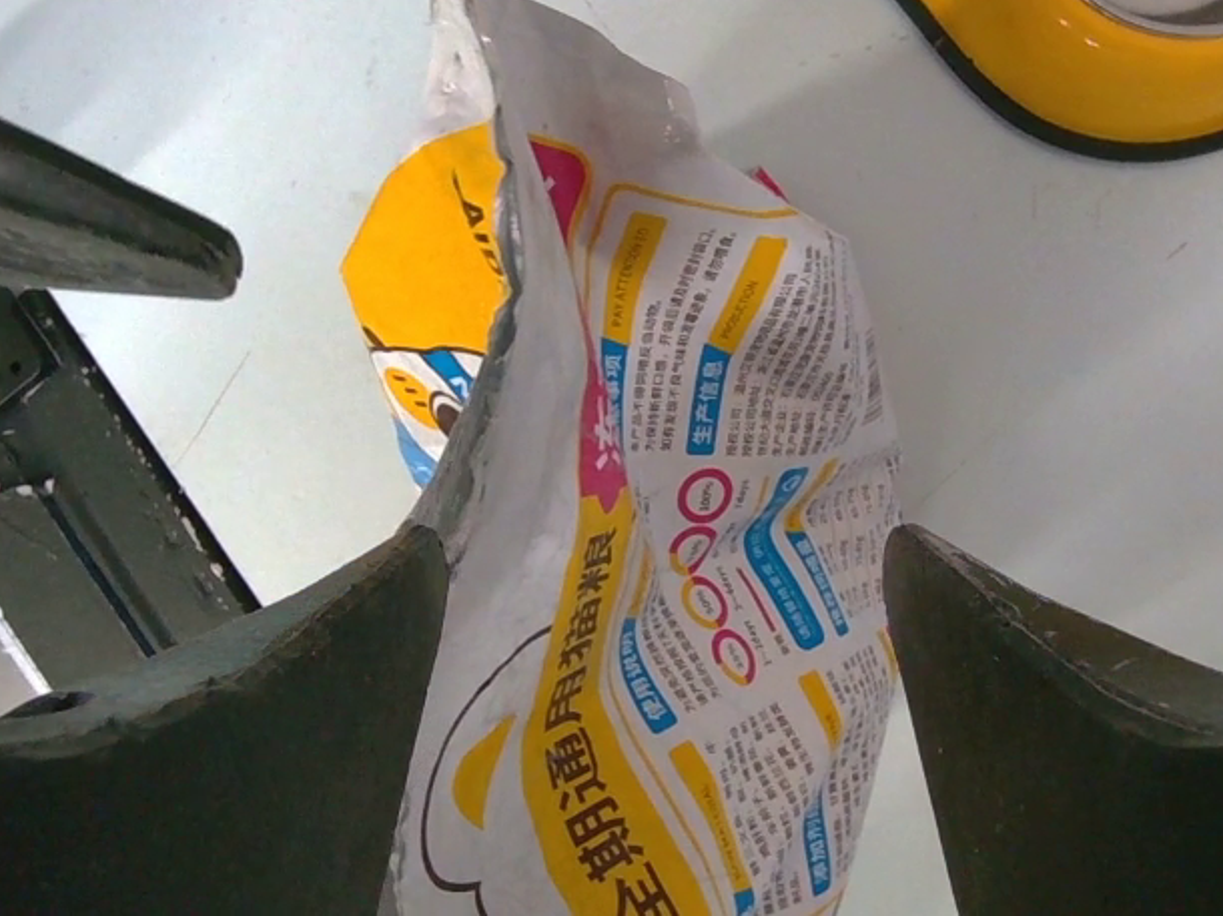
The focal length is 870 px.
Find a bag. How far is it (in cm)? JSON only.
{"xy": [610, 313], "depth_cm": 22.9}
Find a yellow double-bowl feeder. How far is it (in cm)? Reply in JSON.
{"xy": [1141, 55], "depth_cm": 34.6}
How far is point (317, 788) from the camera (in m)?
0.097
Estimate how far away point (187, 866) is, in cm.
7.1
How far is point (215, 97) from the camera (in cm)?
42.9
